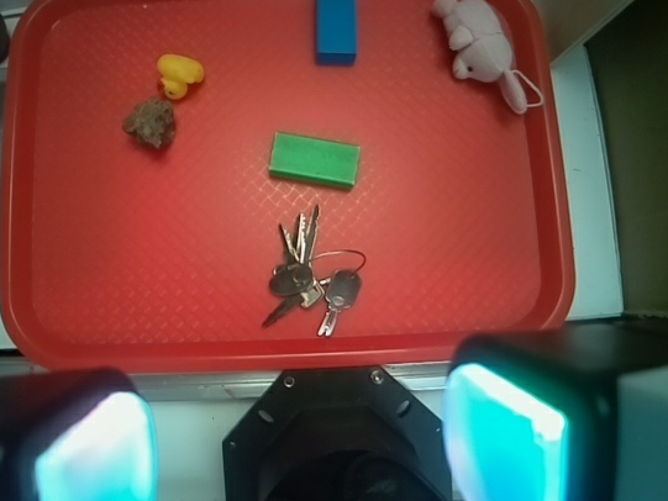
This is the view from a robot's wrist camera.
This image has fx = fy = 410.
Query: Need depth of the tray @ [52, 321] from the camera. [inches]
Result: 10.6
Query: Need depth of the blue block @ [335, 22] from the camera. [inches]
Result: 11.8
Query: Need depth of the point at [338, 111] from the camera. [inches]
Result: 12.0
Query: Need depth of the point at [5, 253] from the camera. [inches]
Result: 10.2
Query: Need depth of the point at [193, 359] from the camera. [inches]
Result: 10.5
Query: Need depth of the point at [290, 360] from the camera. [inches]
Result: 10.7
